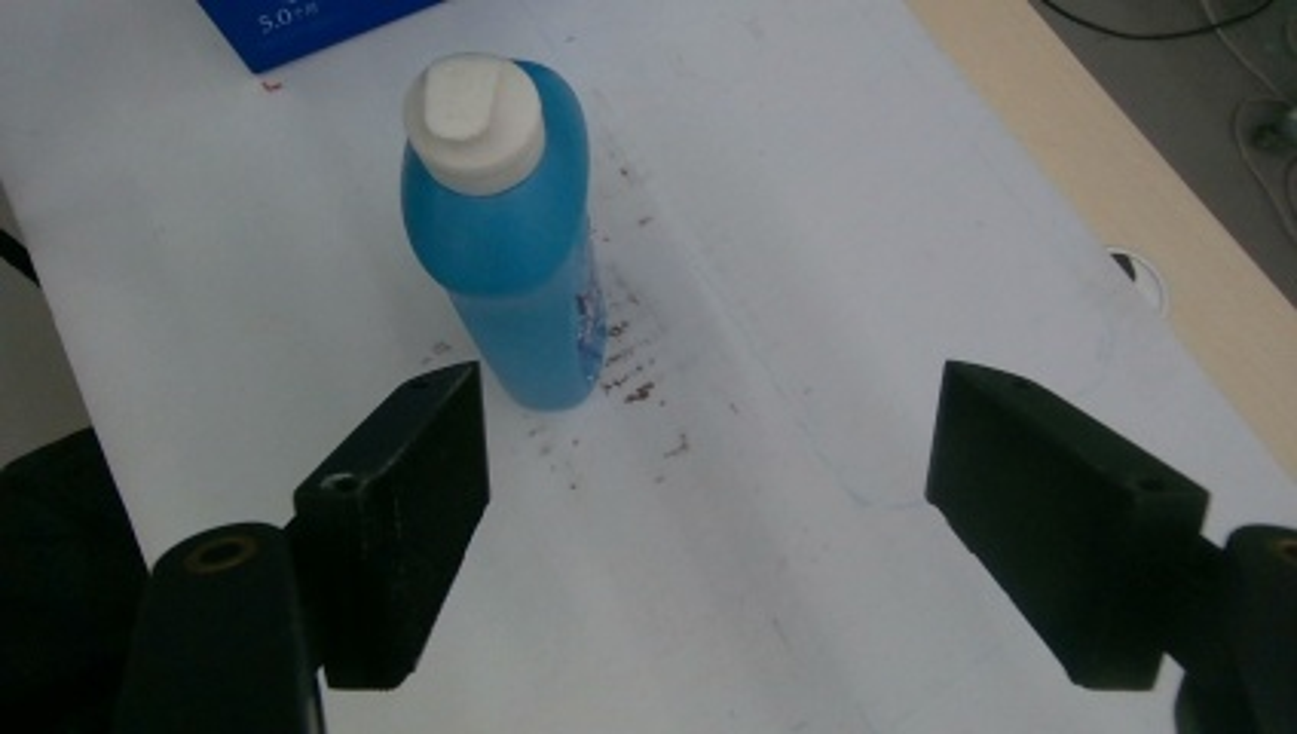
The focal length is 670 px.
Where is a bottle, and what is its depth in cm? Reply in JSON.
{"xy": [497, 151], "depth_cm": 15.5}
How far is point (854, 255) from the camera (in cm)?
35.9
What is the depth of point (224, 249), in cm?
34.6
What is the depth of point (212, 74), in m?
0.375
